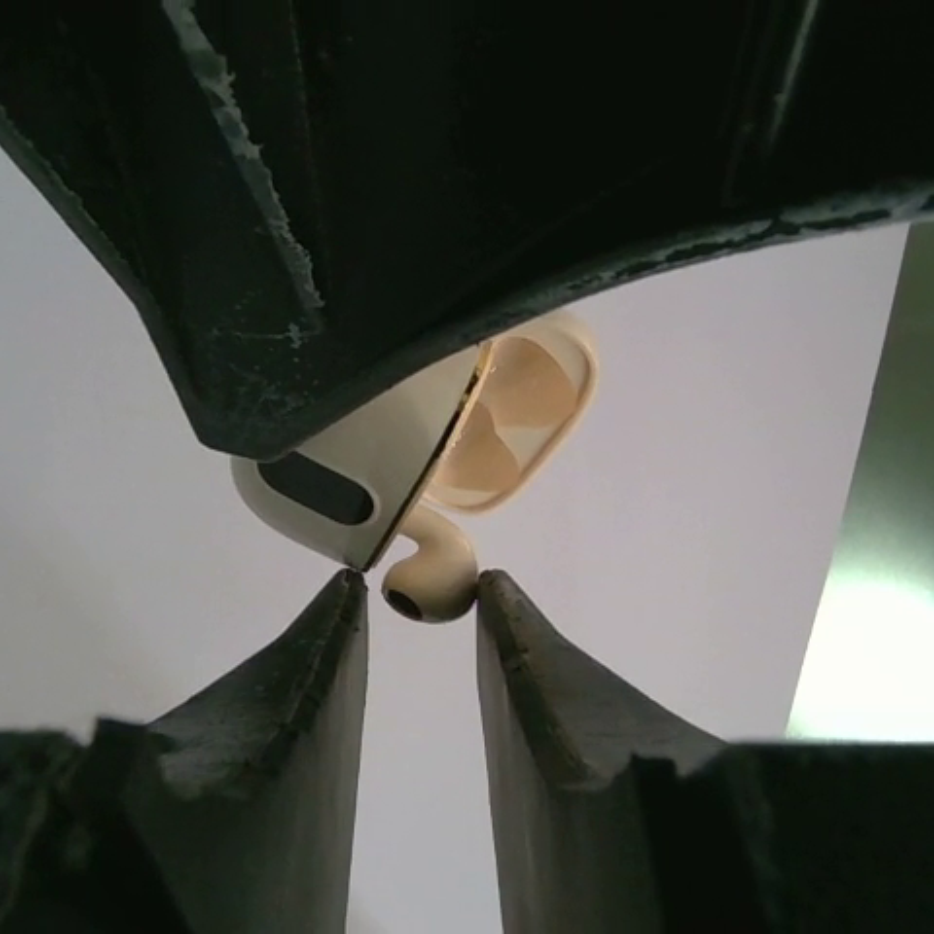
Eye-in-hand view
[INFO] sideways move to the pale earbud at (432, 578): 0.3 cm right.
